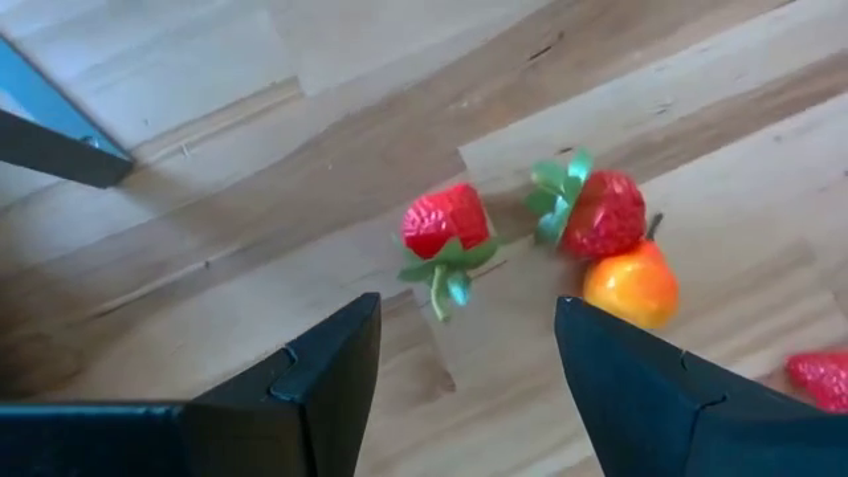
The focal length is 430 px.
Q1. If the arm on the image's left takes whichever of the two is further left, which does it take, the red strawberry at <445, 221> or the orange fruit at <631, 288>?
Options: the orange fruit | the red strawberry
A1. the red strawberry

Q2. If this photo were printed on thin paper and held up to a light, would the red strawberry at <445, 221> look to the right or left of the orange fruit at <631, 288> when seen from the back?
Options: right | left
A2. right

